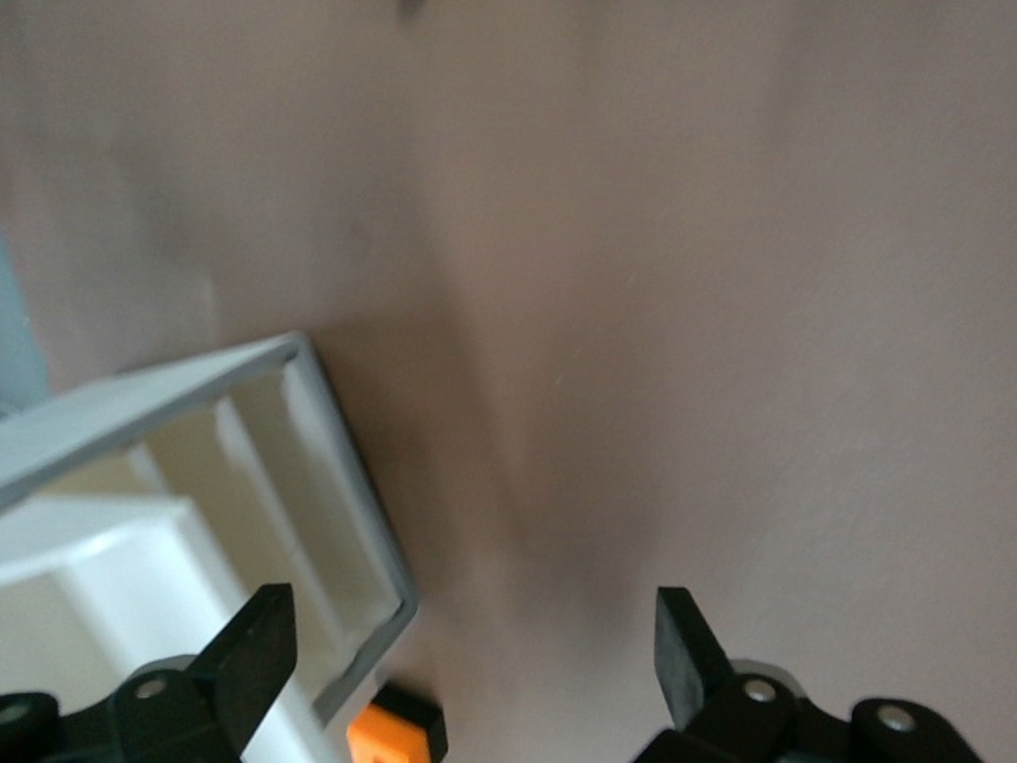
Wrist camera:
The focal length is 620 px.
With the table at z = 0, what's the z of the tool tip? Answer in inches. 9.4 inches
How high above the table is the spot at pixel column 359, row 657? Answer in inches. 2.9 inches
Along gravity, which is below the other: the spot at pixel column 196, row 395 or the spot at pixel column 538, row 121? the spot at pixel column 538, row 121
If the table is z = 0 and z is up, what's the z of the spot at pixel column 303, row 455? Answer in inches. 1.1 inches
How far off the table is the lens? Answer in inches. 13.4 inches
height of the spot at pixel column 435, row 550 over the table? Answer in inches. 0.0 inches
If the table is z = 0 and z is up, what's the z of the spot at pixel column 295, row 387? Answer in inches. 1.1 inches
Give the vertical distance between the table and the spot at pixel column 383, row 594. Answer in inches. 0.9 inches
